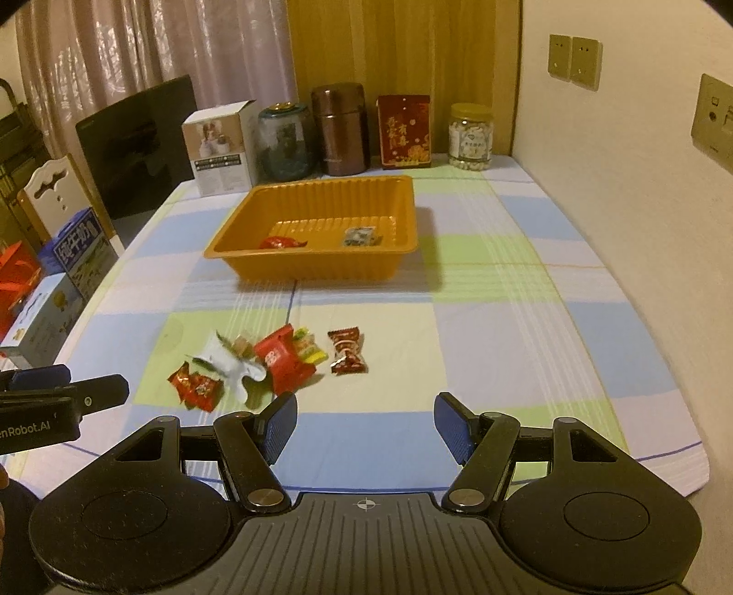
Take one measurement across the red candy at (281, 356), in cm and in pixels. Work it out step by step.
Real size ≈ 6.2 cm
Endpoints: (269, 335), (299, 387)
Size in the image = √((299 - 269)² + (387 - 335)²) = 60 px
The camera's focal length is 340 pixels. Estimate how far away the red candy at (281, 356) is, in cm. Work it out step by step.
Depth = focal length × real size / size in the image = 340 × 6.2 / 60 = 35.1 cm
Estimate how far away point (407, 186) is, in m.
0.487
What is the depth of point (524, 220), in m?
0.530
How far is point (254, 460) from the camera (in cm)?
7.0
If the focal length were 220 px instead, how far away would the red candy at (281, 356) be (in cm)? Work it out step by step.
Depth = focal length × real size / size in the image = 220 × 6.2 / 60 = 22.7 cm
